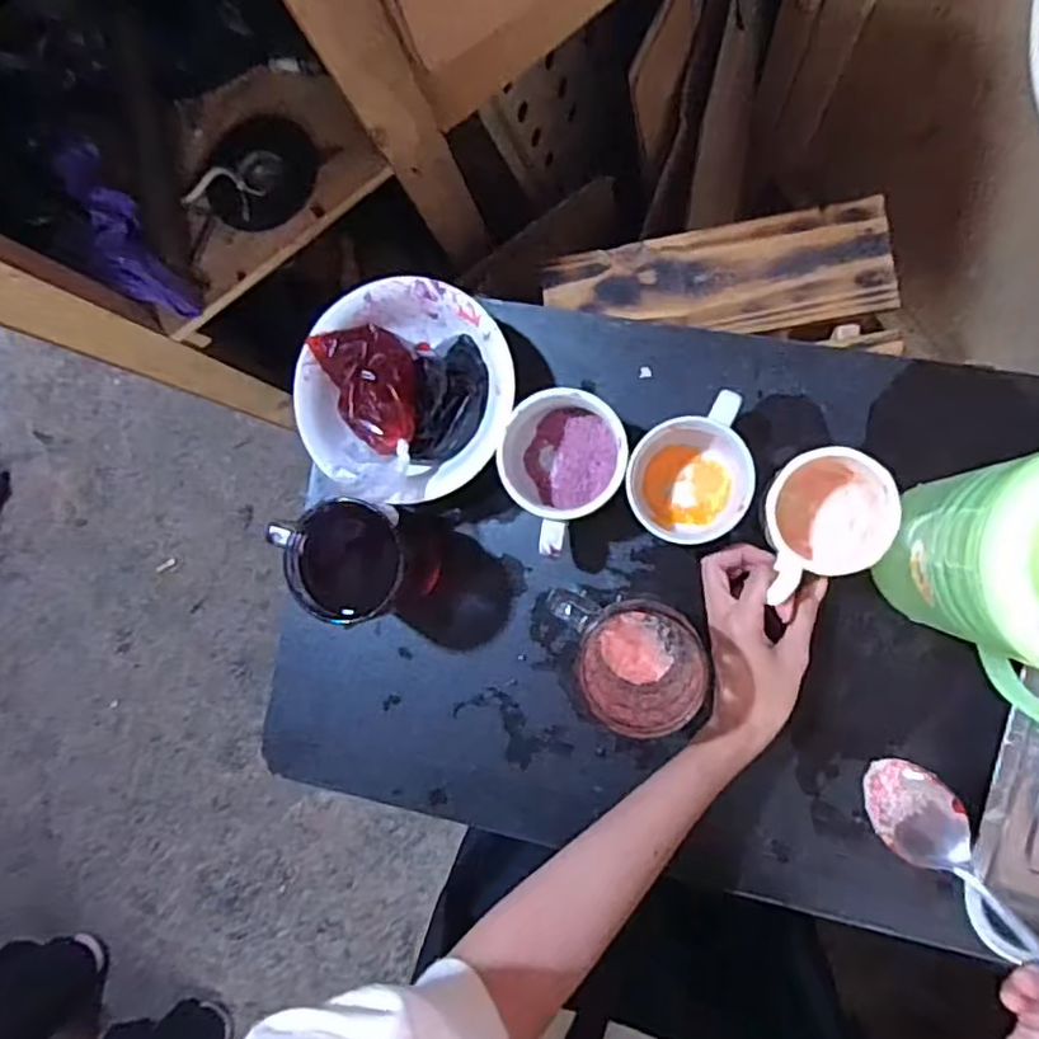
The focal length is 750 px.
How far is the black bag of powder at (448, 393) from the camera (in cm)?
52.4
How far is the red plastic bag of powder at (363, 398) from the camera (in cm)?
52.3
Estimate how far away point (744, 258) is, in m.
0.647
